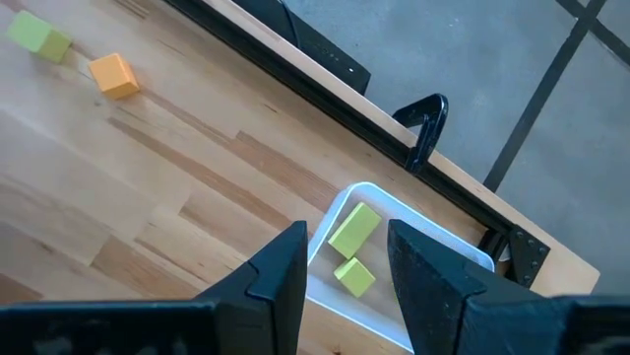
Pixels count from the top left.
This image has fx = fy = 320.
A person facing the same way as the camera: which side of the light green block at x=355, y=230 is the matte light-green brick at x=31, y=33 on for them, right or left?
left

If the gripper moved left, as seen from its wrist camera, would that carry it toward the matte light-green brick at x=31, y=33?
yes

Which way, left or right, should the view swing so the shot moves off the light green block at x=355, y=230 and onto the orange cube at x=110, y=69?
left

